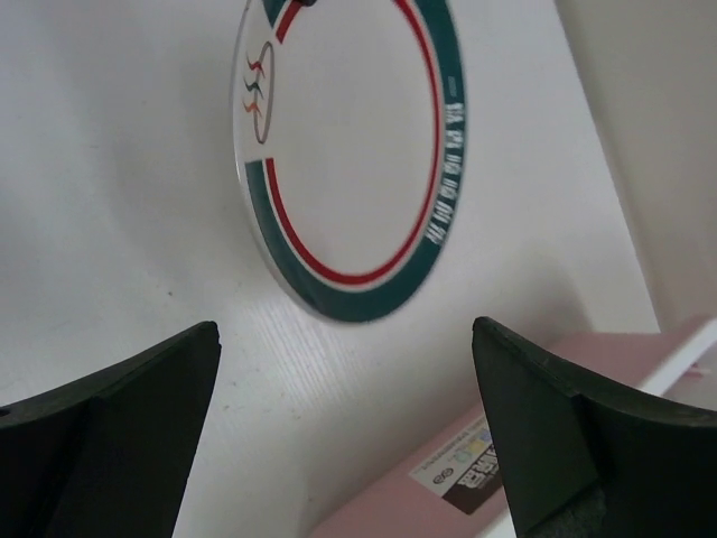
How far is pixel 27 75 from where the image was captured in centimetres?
28.0

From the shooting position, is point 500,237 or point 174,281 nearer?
point 174,281

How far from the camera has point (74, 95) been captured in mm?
290

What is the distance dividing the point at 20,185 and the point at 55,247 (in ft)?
0.14

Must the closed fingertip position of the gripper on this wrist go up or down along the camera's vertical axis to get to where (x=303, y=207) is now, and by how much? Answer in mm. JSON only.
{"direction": "up", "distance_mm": 44}

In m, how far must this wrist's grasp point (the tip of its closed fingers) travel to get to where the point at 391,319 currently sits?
0.24

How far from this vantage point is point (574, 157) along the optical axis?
18.96 inches

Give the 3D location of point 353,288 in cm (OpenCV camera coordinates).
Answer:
(-0.3, 0.7, 19.4)

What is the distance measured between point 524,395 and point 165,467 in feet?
0.29

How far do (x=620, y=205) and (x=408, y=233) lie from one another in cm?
40.6

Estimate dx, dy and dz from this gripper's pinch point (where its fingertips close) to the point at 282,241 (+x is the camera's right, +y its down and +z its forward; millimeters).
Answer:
(-23, -30, 14)

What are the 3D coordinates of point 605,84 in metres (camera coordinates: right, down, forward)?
(0.268, -0.205, 0.479)

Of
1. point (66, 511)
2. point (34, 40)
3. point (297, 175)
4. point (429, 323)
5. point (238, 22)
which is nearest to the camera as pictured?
point (66, 511)

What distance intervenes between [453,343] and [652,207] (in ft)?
0.97

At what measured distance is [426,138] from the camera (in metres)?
0.23

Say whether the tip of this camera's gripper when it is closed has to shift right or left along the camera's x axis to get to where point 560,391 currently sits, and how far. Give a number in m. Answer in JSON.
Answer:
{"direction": "right", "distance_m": 0.043}

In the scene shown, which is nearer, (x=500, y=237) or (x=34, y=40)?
(x=34, y=40)

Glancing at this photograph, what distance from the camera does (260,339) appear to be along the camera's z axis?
0.34 m

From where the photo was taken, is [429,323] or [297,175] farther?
[429,323]

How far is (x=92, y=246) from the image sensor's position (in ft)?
0.96

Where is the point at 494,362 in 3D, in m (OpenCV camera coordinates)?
(0.037, 0.025, 0.123)

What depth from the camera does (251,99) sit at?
0.14 meters

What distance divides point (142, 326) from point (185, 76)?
18.1 cm

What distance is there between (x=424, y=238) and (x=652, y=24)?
0.38 m

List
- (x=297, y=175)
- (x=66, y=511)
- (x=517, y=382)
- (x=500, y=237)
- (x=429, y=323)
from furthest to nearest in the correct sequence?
(x=500, y=237) → (x=429, y=323) → (x=297, y=175) → (x=517, y=382) → (x=66, y=511)

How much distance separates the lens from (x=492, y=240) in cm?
43.0

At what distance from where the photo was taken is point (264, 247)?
6.22 inches
